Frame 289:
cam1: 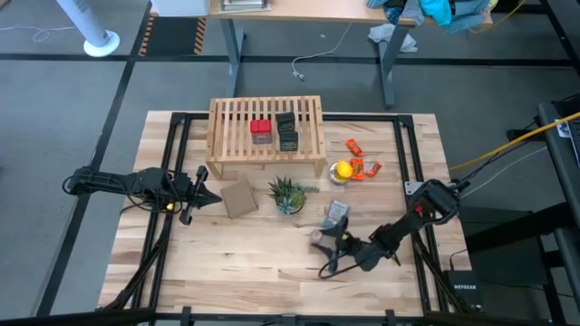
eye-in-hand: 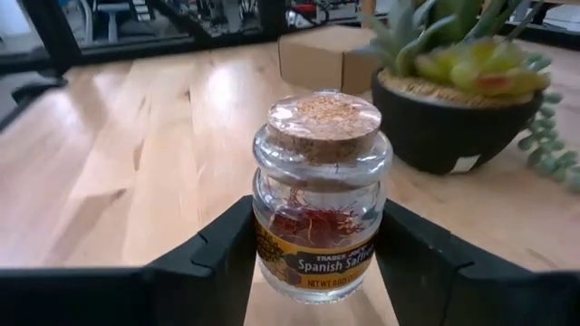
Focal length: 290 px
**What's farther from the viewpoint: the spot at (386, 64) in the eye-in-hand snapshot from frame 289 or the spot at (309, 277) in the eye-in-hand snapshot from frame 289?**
The spot at (386, 64) in the eye-in-hand snapshot from frame 289 is more distant.

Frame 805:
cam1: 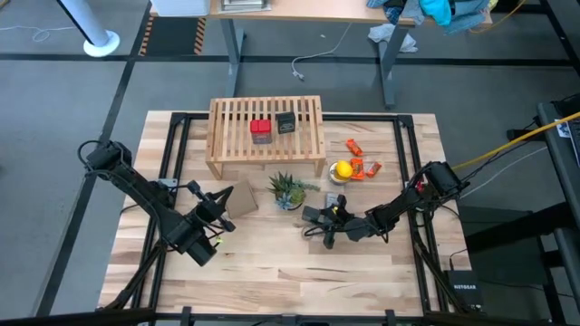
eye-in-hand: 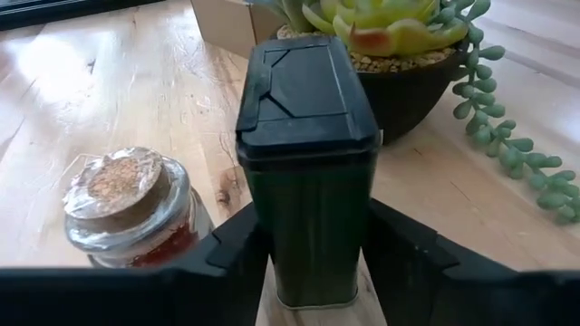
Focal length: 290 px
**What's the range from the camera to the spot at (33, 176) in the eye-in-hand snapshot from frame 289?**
It's roughly 23.0 centimeters from the lens.

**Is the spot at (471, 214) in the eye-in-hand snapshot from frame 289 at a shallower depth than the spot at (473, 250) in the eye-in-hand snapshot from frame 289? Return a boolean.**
False

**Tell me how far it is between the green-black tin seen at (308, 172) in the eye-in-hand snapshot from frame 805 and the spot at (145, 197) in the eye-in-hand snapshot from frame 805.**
They're about 4.8 centimeters apart.

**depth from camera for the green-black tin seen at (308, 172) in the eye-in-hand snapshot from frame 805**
It's 6.7 centimeters away.

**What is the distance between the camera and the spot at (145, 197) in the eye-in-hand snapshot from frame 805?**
Depth: 8.3 centimeters.

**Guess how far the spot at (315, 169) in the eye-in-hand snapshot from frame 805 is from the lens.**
Around 6.6 centimeters.

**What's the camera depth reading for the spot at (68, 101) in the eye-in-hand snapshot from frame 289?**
36.0 centimeters from the camera.

